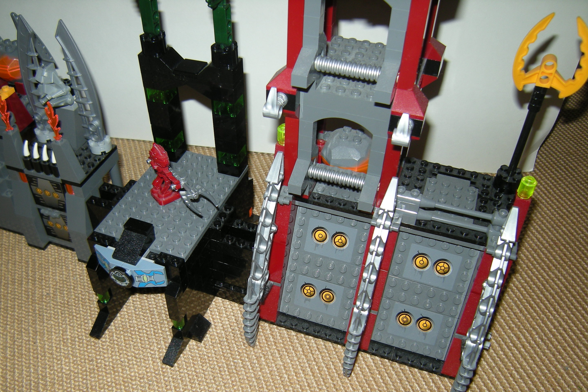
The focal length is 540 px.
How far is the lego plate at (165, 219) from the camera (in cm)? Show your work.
Edge pixels: (95, 230), (245, 169)
True size ≈ 10.8 cm
Size in the image = √((245 − 95)² + (230 − 169)²) = 162 px
Distance from the camera = focal length × true size ÷ size in the image = 540 × 10.8 ÷ 162 = 36.0 cm
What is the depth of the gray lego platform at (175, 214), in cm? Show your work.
Edge pixels: (96, 231), (246, 170)
True size ≈ 10.8 cm
Size in the image = √((246 − 96)² + (231 − 170)²) = 162 px
Distance from the camera = focal length × true size ÷ size in the image = 540 × 10.8 ÷ 162 = 36.0 cm
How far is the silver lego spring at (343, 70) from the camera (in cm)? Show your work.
Edge pixels: (314, 62), (379, 75)
True size ≈ 3.2 cm
Size in the image = √((379 − 314)² + (75 − 62)²) = 66 px
Distance from the camera = focal length × true size ÷ size in the image = 540 × 3.2 ÷ 66 = 26.2 cm
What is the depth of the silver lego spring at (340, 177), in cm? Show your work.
Edge pixels: (308, 169), (364, 182)
True size ≈ 3.3 cm
Size in the image = √((364 − 308)² + (182 − 169)²) = 57 px
Distance from the camera = focal length × true size ÷ size in the image = 540 × 3.3 ÷ 57 = 31.3 cm
